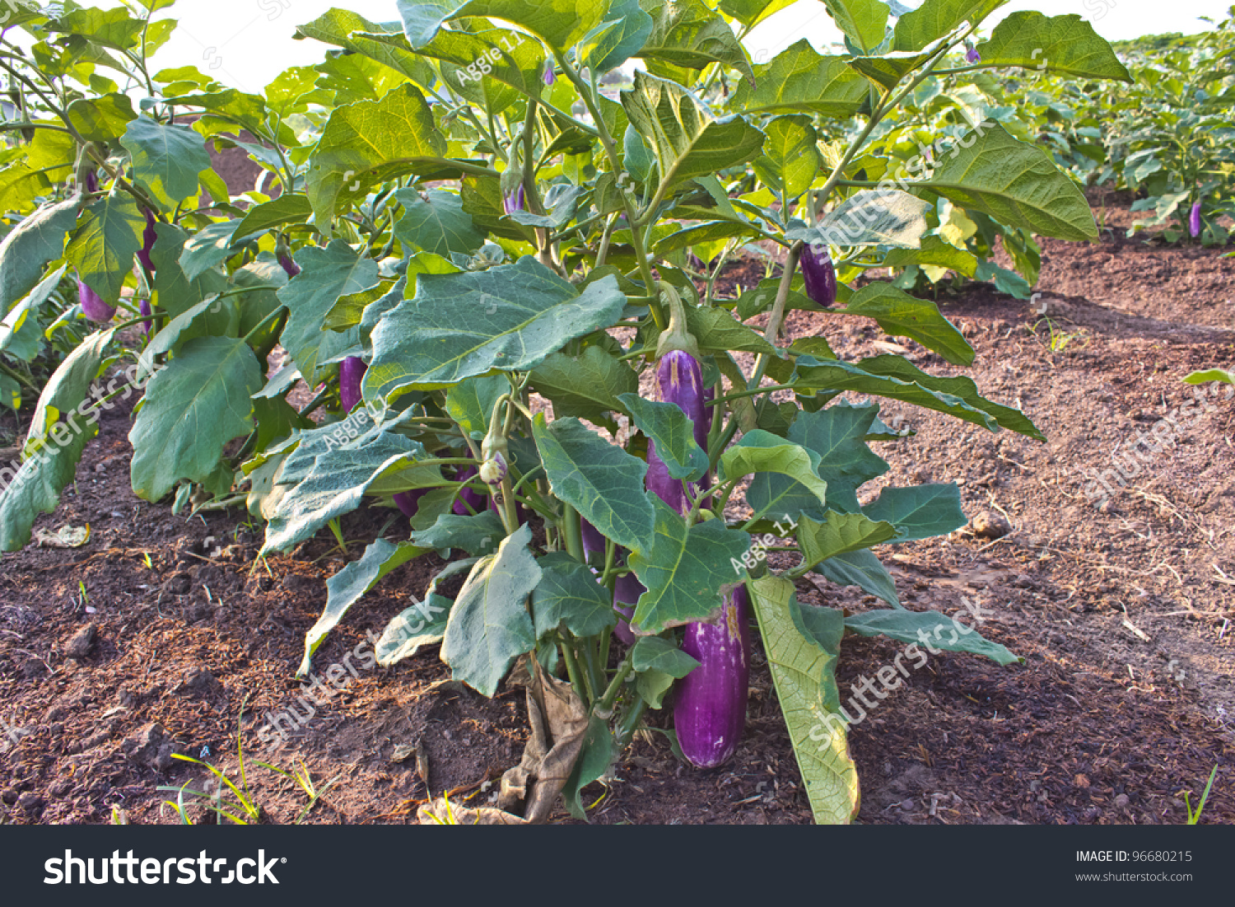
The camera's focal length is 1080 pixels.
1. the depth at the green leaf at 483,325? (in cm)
58.8
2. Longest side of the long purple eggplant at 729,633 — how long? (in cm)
32.6
